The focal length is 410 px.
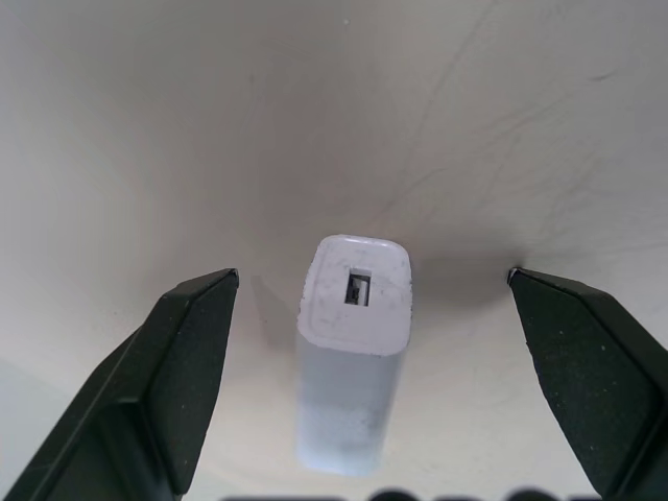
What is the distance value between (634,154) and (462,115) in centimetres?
3.6

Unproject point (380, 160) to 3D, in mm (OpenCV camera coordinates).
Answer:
(10, -20, 91)

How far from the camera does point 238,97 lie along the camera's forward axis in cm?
8.6

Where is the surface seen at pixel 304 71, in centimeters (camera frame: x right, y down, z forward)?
(-0.6, -3.6, 8.1)

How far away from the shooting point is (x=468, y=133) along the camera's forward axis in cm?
8.4

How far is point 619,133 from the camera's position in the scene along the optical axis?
0.264 feet

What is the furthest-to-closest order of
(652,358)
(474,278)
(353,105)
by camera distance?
(474,278), (353,105), (652,358)

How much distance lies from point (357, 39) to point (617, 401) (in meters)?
0.077

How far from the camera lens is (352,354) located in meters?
0.078

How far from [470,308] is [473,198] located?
3.2 cm

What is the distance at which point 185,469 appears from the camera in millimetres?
71

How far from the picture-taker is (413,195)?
0.310 feet

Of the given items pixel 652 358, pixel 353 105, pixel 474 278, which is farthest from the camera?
pixel 474 278

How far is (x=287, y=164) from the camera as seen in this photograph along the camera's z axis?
0.309ft

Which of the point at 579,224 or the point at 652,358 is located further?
the point at 579,224

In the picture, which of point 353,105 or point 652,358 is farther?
point 353,105

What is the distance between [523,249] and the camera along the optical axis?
3.88 inches

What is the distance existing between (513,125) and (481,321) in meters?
0.052

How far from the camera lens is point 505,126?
8.2 cm

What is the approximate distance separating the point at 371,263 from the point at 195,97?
2.04 inches

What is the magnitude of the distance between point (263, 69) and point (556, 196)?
0.224 feet

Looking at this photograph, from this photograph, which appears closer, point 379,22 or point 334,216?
point 379,22

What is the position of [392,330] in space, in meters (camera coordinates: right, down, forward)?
(0.012, 0.016, 0.082)
